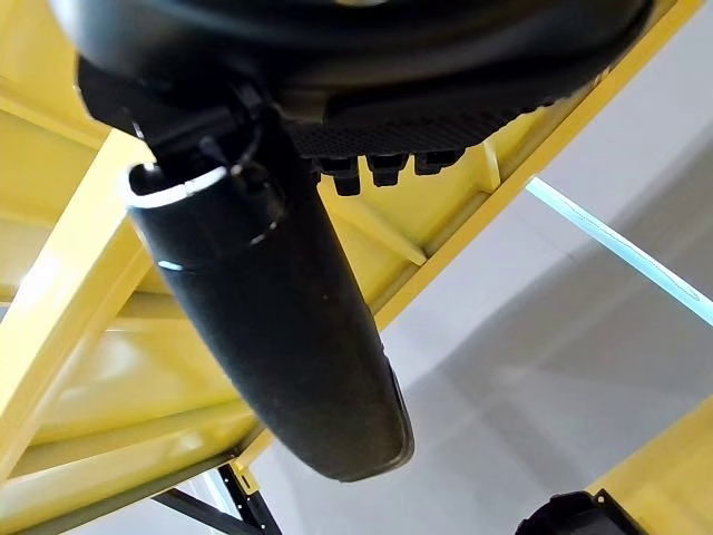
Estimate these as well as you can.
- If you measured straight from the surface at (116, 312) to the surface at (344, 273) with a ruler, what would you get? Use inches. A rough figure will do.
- 6 in
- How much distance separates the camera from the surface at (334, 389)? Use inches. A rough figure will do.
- 3 in
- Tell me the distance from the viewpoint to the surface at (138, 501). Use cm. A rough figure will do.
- 38 cm
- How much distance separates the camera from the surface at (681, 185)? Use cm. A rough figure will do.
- 59 cm
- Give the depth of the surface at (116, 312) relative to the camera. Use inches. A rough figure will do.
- 6 in
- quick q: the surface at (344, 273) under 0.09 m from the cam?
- Yep
